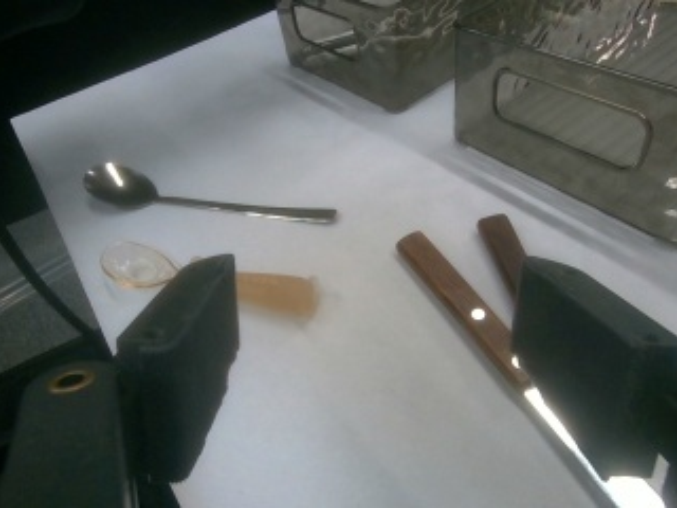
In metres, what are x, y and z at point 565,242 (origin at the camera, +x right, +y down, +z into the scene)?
(0.117, -0.006, 0.237)

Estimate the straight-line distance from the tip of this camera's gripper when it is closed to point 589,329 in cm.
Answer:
5.0

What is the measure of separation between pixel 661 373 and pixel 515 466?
121 millimetres

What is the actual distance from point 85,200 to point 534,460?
12.63 inches

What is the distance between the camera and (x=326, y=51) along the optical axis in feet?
1.198

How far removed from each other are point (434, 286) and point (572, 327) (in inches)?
5.48

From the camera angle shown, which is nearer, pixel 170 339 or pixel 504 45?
pixel 170 339

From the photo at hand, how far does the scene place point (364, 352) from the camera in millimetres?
212

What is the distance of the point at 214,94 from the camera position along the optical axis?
0.405 metres

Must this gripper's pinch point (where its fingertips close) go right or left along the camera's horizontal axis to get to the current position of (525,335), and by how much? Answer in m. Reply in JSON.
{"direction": "right", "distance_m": 0.032}

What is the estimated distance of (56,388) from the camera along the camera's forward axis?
2.47 inches

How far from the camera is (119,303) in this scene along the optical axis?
255 mm

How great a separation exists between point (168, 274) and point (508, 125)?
0.212 m

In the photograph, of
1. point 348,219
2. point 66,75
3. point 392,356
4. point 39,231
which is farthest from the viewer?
point 39,231

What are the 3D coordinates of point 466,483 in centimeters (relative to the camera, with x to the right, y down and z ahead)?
(4.7, 8.5, 16.8)

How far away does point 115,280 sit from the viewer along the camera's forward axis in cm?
25.9

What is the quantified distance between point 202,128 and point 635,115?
0.297 metres

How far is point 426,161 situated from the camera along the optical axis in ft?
0.980

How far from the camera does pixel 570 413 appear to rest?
0.083 metres

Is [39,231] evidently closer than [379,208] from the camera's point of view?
No

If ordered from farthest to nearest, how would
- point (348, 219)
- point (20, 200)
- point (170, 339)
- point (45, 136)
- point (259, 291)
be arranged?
point (20, 200)
point (45, 136)
point (348, 219)
point (259, 291)
point (170, 339)

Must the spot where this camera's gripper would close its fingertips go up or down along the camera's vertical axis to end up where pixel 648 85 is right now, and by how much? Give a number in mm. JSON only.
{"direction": "up", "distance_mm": 78}

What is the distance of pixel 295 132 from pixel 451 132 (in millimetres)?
114

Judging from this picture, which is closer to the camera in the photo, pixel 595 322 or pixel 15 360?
pixel 595 322

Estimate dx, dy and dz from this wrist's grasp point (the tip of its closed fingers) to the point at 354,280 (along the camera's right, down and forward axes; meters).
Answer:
(0.001, 0.005, 0.128)

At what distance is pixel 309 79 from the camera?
0.397m

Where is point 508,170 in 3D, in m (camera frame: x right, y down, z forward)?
(0.104, -0.051, 0.281)
